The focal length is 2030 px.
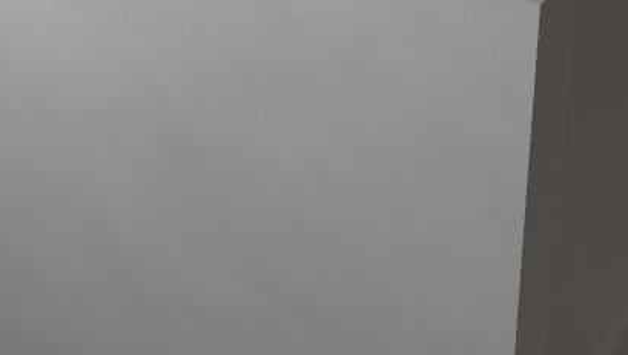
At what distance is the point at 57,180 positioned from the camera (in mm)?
494

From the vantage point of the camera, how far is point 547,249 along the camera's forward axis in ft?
1.38

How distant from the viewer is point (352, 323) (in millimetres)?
461

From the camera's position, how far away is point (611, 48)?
1.840ft
